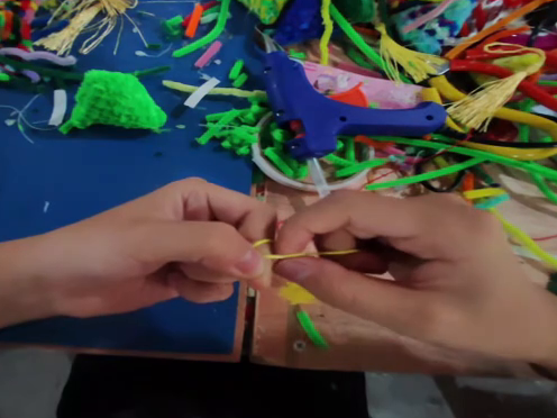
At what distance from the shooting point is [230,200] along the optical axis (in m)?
0.147

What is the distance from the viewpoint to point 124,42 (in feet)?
0.832

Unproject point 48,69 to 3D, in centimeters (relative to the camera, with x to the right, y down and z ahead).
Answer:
(-16.9, -13.6, 23.2)

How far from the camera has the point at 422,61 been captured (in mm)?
275

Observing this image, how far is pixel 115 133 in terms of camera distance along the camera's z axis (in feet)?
0.765

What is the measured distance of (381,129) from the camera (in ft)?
0.796

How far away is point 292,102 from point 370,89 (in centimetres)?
7.8

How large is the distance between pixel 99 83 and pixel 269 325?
0.696 ft

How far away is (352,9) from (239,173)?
188 mm

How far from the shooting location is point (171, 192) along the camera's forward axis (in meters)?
0.148

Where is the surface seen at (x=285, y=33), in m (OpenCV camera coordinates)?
(0.006, -0.185, 0.270)

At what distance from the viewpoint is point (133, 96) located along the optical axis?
0.208 meters

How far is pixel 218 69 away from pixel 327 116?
10.3cm

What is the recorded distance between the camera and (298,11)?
256 mm

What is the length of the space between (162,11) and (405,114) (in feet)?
0.737

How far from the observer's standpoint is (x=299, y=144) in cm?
22.9

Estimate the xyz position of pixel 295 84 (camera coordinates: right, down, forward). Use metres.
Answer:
(0.012, -0.112, 0.234)
